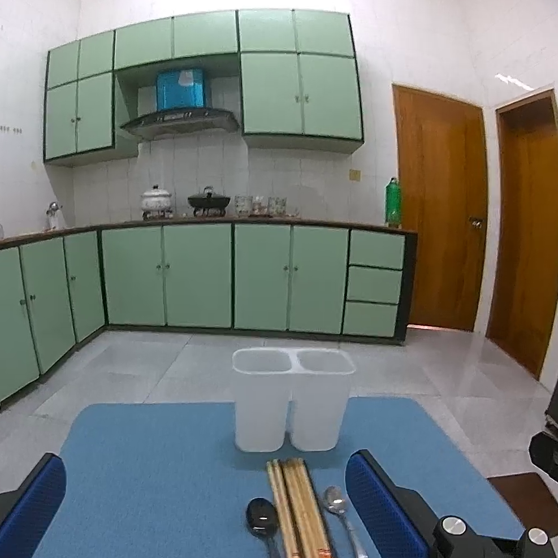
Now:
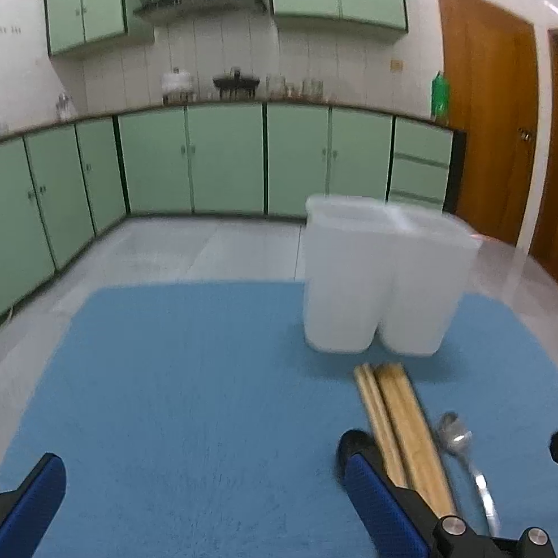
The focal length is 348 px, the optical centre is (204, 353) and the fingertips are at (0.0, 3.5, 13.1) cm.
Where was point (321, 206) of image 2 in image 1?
[241, 354]
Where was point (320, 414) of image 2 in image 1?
[239, 492]
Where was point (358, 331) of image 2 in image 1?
[271, 438]
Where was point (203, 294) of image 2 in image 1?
[166, 413]
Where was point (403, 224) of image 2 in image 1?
[297, 364]
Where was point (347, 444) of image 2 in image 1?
[253, 507]
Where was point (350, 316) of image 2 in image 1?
[264, 428]
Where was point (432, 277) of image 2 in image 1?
[319, 397]
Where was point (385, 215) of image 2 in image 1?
[287, 357]
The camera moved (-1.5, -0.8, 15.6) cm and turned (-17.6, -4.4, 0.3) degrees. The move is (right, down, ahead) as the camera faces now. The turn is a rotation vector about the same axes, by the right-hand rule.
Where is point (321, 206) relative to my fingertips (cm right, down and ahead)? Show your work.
Match in image 1: (241, 354)
Lens distortion: too large to triangulate
Depth by eye: about 24.9 cm
Right of the camera: about 9.3 cm
Down from the camera: about -11.8 cm
Offset = (right, down, depth) - fingertips = (9.3, -11.8, 24.9) - (0.0, 3.5, 13.1) = (9.3, -15.3, 11.8) cm
Would closing now pinch that exact spot? no
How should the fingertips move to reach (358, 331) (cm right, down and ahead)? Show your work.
Match in image 1: (271, 438)
Lens distortion: too large to triangulate
Depth by eye: about 28.0 cm
Right of the camera: about 13.3 cm
Down from the camera: about -1.9 cm
Offset = (right, down, depth) - fingertips = (13.3, -1.9, 28.0) - (0.0, 3.5, 13.1) = (13.3, -5.4, 14.9) cm
Would closing now pinch that exact spot? no
